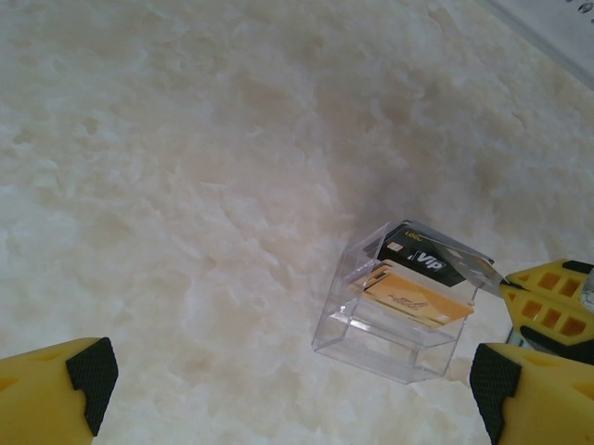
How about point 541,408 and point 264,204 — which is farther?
point 264,204

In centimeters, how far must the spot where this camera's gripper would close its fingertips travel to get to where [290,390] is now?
24.3

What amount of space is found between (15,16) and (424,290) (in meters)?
0.394

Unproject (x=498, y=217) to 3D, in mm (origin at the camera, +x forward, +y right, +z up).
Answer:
(412, 236, 9)

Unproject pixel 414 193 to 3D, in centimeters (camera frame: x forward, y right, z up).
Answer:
(38.2, 12.9, 3.4)

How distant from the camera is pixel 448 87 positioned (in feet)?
1.371

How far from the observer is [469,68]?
1.418ft

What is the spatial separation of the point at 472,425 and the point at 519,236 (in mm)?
212

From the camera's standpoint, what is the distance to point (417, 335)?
352mm

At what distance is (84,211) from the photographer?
0.930ft

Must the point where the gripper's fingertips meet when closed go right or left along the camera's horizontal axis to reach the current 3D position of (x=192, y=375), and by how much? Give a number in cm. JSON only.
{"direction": "left", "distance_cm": 7.9}

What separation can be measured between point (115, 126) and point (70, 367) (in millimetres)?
269

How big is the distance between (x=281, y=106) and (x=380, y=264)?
0.581 ft

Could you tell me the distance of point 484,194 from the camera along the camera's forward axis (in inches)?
16.17

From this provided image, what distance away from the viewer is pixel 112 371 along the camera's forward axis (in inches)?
3.68

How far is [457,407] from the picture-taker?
1.177ft

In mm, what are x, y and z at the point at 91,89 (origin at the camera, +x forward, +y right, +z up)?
(298, -165, 112)

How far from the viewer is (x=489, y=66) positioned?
0.443m

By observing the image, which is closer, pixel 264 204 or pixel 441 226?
pixel 264 204

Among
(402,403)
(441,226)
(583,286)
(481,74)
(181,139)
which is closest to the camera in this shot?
(583,286)

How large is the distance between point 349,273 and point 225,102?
192 millimetres

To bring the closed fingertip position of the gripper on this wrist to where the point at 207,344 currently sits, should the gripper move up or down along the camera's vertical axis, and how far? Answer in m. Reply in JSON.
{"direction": "down", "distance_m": 0.063}

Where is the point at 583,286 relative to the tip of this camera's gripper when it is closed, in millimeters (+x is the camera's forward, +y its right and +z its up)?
(94, 151, 3)

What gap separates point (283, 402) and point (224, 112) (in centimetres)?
26.0

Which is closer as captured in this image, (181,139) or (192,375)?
(192,375)

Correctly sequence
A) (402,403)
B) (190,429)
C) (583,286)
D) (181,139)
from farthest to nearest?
(402,403) > (181,139) > (190,429) > (583,286)

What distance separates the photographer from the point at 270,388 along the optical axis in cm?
30.6
